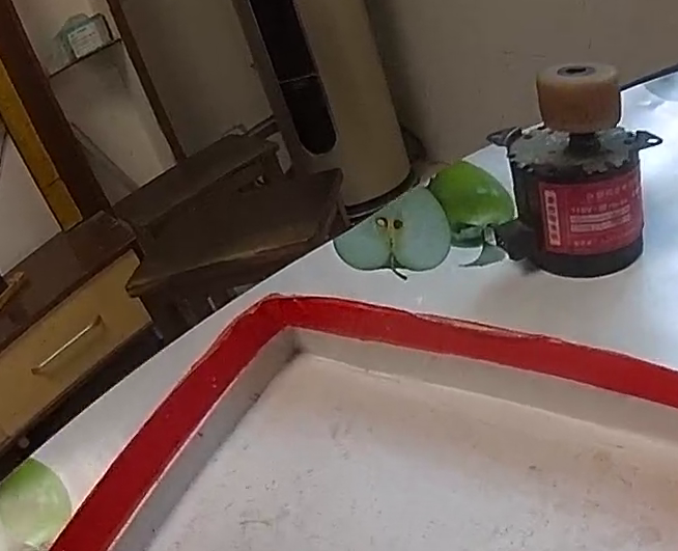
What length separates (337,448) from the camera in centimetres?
22.4

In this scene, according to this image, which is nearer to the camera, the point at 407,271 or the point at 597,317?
the point at 597,317

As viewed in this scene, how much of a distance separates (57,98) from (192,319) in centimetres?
104.9

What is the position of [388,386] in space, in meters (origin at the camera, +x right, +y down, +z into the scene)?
(0.019, 0.043, 0.242)

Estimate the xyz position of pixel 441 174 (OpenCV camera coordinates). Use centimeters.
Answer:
(5.1, -5.3, 32.9)

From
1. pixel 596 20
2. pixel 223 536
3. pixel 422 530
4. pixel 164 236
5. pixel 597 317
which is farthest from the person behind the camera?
pixel 596 20

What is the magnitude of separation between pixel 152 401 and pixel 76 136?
1784 mm

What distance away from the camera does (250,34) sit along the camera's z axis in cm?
180.8

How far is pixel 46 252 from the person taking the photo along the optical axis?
1.878 meters

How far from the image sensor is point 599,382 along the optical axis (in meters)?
0.189

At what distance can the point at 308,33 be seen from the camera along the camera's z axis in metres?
1.754

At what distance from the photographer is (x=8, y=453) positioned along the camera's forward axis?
1.573 metres

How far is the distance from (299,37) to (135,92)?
52.4 cm

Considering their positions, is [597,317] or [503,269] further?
[503,269]

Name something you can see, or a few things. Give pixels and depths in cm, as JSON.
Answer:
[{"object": "tan roll", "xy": [577, 101], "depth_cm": 23.4}]

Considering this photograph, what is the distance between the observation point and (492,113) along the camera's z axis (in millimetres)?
1874

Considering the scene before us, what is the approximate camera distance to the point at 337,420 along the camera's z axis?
23.6 centimetres

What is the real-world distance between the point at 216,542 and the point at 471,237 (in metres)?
0.189
